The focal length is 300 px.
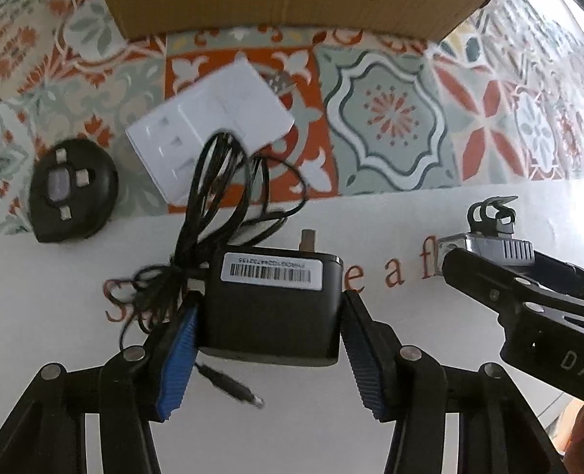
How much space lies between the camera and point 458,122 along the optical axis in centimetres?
18.1

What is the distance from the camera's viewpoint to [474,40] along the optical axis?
0.632 feet

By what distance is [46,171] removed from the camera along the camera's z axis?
10.9cm

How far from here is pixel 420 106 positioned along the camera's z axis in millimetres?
175

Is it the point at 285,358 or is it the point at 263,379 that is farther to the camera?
the point at 263,379

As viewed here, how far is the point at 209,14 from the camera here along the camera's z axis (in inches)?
5.26

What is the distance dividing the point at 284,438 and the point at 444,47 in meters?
0.307

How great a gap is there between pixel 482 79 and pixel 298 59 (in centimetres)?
16.4

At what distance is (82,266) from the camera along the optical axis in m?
0.135

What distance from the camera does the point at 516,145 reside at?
0.194 meters

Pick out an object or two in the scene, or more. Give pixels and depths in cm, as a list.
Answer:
- black power adapter (275, 309): 10.4 cm

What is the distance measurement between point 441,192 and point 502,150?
0.085m

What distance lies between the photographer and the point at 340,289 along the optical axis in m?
0.110

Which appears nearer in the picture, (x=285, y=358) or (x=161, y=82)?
(x=285, y=358)

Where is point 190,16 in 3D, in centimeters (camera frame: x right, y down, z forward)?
(-5.7, -12.8, 13.1)

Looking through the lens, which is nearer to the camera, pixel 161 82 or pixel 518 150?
pixel 161 82

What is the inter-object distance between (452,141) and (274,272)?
160 mm

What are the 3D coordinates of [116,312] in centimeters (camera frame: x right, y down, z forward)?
(-9.5, 4.3, 13.9)
